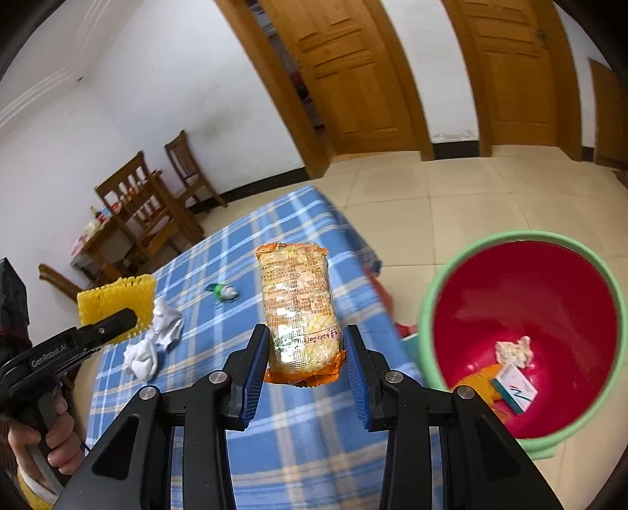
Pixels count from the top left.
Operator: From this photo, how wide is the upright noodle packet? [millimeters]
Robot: About 37 mm across.
